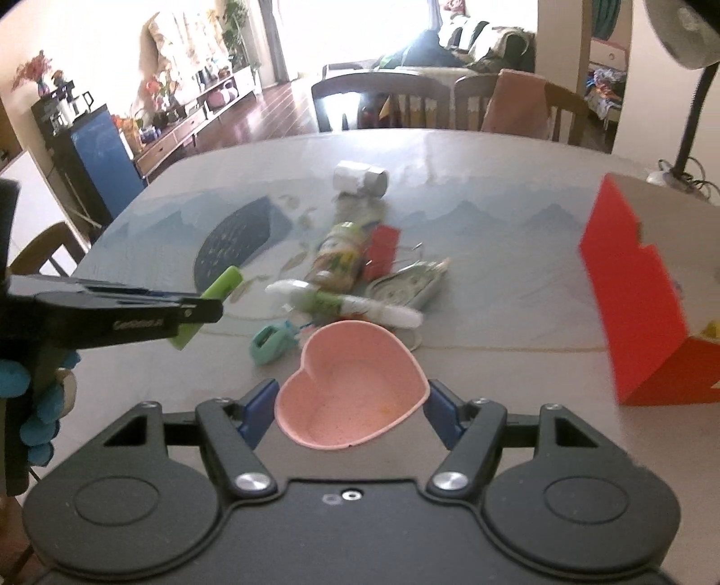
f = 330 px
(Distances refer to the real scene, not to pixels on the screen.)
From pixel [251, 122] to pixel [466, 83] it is 297.6 centimeters.
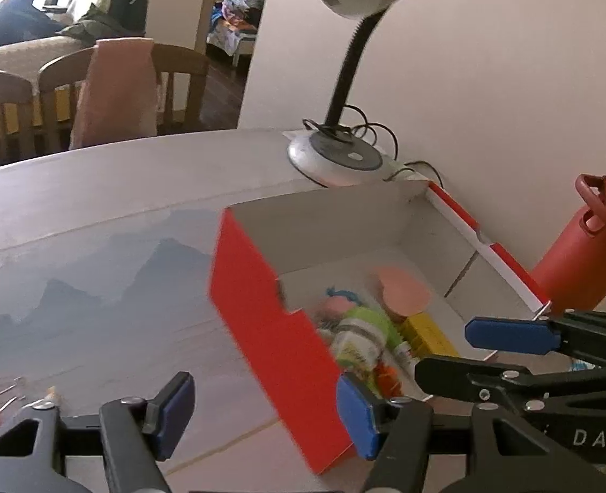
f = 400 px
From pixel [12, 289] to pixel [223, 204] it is 27.3 centimeters.
